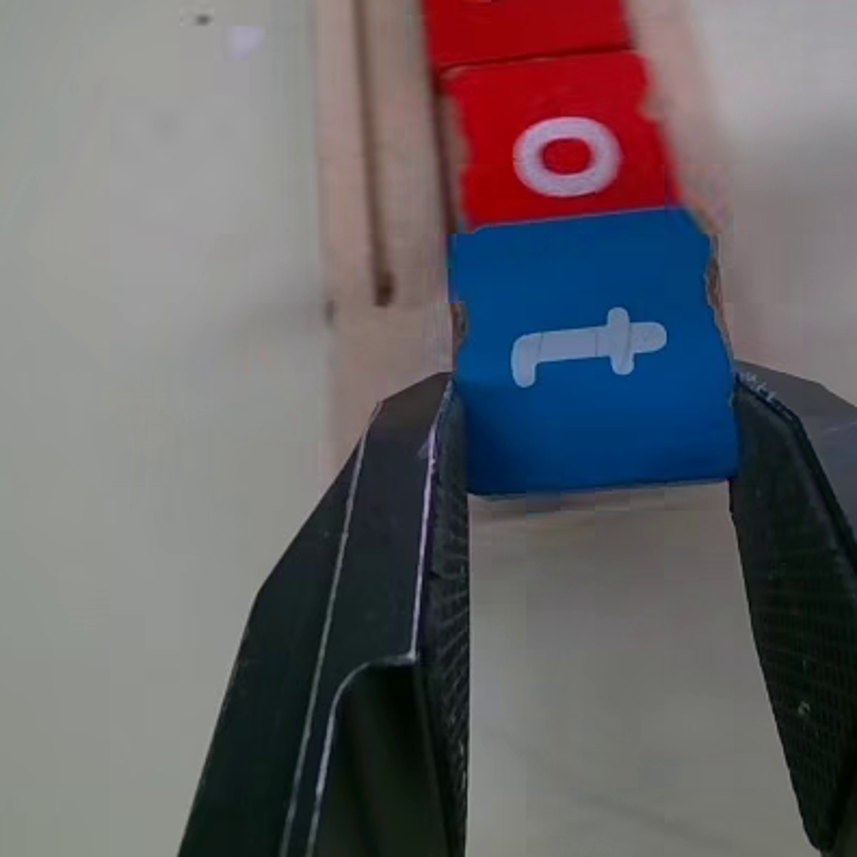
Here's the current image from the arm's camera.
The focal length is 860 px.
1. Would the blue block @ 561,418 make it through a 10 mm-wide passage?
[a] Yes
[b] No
b
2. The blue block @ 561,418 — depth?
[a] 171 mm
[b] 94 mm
b
